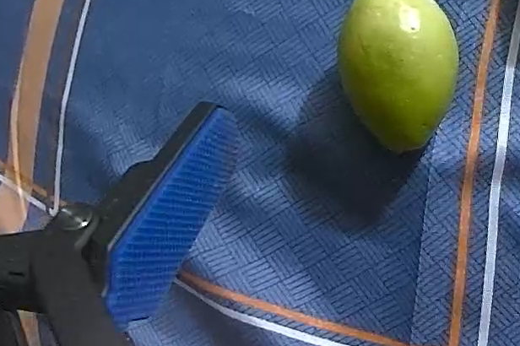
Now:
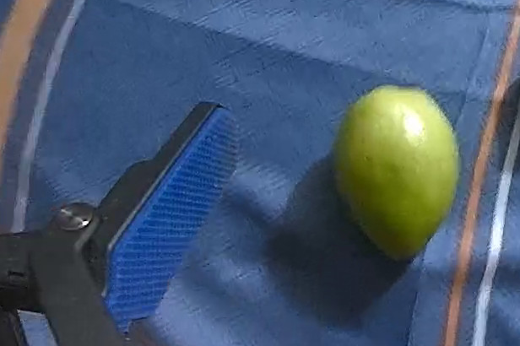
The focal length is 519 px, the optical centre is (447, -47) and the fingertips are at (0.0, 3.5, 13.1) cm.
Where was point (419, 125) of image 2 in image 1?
[415, 17]
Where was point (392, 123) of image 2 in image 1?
[386, 15]
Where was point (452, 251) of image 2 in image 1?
[459, 148]
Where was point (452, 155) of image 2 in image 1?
[450, 46]
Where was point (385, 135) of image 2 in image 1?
[380, 26]
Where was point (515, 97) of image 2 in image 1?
out of view
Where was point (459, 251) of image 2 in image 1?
[467, 148]
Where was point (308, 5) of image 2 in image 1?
out of view
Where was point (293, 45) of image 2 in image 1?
out of view
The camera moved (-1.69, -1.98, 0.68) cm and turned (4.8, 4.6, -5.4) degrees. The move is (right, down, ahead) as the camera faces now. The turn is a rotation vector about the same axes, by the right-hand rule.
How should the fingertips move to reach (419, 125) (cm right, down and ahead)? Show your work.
Same point in image 1: (415, 17)
Lens distortion: too large to triangulate
Depth ≈ 14.4 cm
Right of the camera = (x - centre x) × depth / focal length = (419 - 447) × 14.4 / 519 = -0.8 cm
Down from the camera = (y - centre y) × depth / focal length = (125 - (-47)) × 14.4 / 519 = 4.8 cm
From the fingertips = (right, down, depth) - fingertips = (-0.8, 4.8, 14.4) - (0.0, 3.5, 13.1) = (-0.8, 1.3, 1.3) cm
If I closed now, would that point be between the fingertips? maybe
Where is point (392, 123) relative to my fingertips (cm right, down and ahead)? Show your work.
Same point in image 1: (386, 15)
Lens distortion: too large to triangulate
Depth ≈ 14.1 cm
Right of the camera ≈ -1.6 cm
Down from the camera ≈ 4.8 cm
From the fingertips = (right, down, depth) - fingertips = (-1.6, 4.8, 14.1) - (0.0, 3.5, 13.1) = (-1.6, 1.3, 1.0) cm
If I closed now, would that point be between the fingertips? maybe
